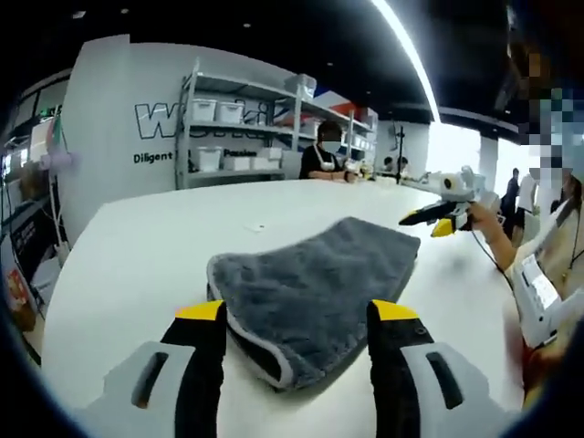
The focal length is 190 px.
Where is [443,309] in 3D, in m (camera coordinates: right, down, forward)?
(0.211, 0.130, 0.195)

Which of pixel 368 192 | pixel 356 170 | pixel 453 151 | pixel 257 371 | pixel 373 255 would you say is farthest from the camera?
pixel 453 151

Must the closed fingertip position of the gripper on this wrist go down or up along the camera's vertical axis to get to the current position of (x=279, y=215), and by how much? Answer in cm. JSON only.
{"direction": "up", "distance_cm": 6.1}

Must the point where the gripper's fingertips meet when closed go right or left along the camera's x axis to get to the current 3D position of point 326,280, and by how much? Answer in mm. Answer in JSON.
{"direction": "right", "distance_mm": 39}

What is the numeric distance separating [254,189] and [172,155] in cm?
185.0

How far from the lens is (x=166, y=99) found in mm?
1653

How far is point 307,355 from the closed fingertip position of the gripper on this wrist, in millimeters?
57

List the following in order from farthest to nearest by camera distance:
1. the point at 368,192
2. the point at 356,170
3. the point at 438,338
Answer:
the point at 356,170
the point at 368,192
the point at 438,338

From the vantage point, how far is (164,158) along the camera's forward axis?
6.277ft

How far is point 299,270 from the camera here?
0.239 metres

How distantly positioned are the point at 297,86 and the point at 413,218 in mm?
2650

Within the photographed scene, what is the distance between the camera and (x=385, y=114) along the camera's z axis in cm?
476.2

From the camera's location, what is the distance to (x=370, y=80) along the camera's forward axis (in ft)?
10.031

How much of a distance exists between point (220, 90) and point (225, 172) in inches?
47.92

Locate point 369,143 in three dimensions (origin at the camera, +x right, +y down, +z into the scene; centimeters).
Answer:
(172.5, -178.5, 410.1)

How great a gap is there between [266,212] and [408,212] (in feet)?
1.916

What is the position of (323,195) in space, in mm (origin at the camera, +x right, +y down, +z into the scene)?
(126, -109, 881)

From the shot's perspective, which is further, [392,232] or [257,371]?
[392,232]

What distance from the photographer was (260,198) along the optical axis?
72.3 centimetres

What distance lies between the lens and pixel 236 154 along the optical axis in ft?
8.695

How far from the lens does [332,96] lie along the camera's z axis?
3725 millimetres

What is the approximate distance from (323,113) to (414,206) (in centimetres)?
293.8

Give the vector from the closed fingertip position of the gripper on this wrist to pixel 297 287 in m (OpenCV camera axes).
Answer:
(0.004, 0.027, 0.085)

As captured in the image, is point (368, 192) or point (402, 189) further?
point (402, 189)

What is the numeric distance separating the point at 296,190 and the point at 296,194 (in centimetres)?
11.9

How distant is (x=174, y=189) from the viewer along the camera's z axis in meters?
2.118

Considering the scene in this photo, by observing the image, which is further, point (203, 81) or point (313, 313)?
point (203, 81)
